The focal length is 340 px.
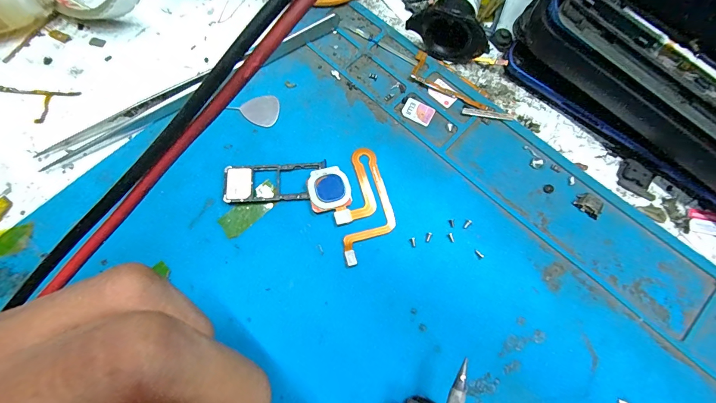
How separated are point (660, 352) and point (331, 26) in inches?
6.94

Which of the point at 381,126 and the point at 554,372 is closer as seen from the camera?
the point at 554,372

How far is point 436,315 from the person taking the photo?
0.117 m

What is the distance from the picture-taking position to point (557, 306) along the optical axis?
4.62 inches

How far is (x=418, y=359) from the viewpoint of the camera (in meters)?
0.113

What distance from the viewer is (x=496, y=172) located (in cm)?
13.3

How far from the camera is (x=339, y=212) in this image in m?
0.126

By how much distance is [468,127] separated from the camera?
139 mm

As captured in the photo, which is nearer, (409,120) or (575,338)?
(575,338)

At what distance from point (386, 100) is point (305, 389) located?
11.2cm

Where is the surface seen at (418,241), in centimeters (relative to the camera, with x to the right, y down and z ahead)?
(2.2, 1.5, 12.4)

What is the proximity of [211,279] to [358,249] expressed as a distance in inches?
2.09

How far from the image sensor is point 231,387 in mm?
62

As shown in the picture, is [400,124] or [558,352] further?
[400,124]

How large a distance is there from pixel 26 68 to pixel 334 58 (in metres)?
0.135

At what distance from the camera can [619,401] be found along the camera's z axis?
0.109m

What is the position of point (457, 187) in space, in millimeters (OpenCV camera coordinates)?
(38, -5, 131)

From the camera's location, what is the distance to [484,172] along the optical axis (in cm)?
13.3

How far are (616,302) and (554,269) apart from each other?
0.022 metres

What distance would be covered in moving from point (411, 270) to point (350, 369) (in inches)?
1.53

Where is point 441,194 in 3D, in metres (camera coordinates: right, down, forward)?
(0.032, -0.003, 0.131)
